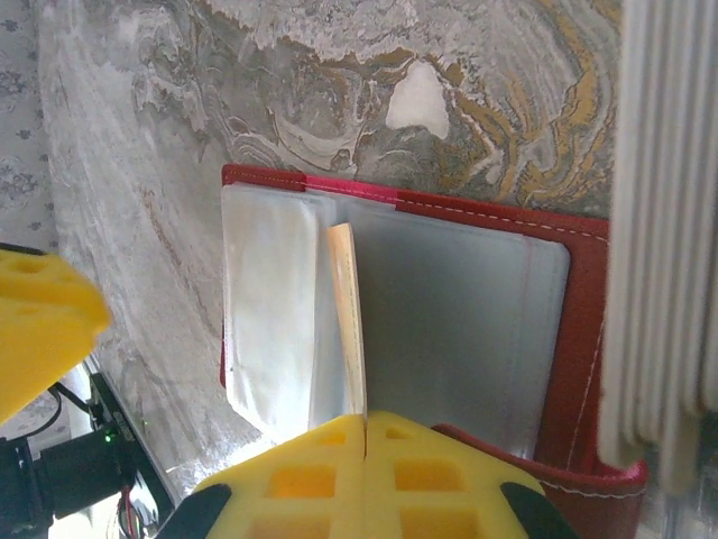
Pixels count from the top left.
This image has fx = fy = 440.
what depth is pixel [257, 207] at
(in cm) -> About 15.6 cm from the camera.
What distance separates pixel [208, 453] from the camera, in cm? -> Around 26.7 cm.
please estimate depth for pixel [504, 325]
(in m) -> It's 0.098 m away.
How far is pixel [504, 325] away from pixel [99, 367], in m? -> My estimate is 0.496 m.
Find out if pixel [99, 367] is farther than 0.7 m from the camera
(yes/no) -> No
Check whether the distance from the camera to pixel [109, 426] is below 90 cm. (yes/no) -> Yes
